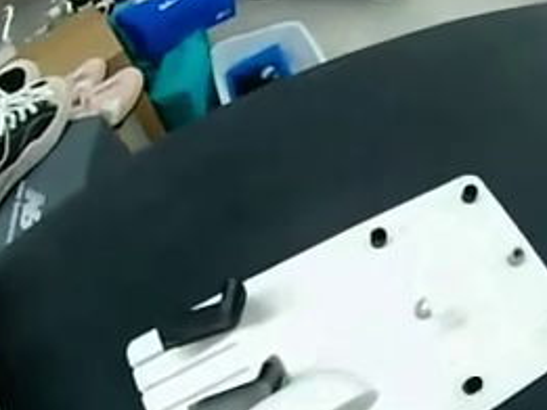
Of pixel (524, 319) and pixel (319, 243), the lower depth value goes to pixel (524, 319).
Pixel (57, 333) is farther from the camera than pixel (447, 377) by three inches.
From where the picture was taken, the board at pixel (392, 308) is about eleven inches away.
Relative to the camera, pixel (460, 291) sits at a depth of eleven inches.
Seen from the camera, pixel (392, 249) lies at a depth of twelve inches.
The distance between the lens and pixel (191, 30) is fifty inches.
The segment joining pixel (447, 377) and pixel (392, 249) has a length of four inches.
